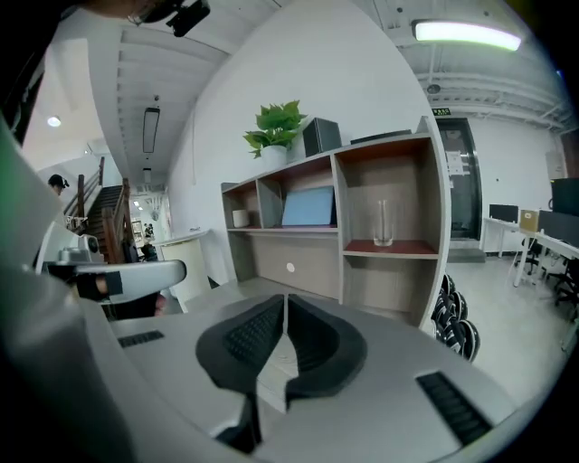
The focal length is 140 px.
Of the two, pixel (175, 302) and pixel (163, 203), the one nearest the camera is pixel (175, 302).
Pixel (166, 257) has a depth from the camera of 0.735 metres.
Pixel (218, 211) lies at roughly 1.085 metres from the camera.
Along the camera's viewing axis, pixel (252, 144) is 0.498 metres out.
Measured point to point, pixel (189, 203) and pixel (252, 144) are 1.713 metres apart.
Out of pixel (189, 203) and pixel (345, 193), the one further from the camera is pixel (189, 203).
